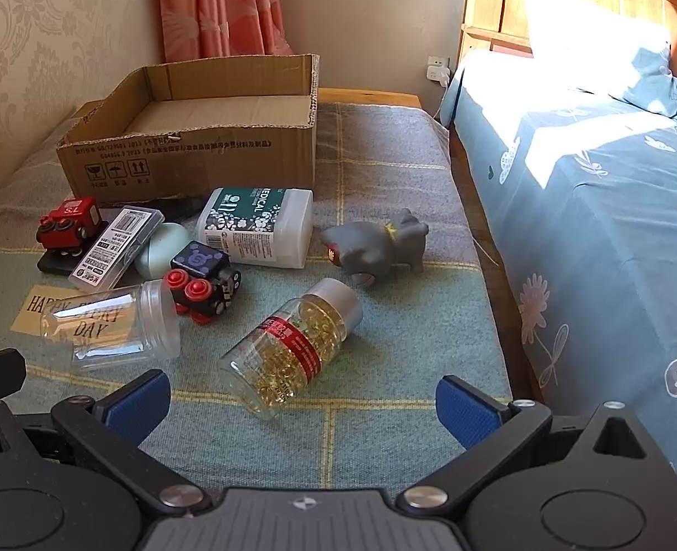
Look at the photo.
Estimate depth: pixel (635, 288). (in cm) 49.1 centimetres
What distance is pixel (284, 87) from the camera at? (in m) 0.531 metres
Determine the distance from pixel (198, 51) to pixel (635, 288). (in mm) 1063 millimetres
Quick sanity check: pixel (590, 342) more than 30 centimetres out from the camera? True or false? True
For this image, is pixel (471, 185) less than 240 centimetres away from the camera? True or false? True
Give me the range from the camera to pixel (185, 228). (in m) 0.355 metres
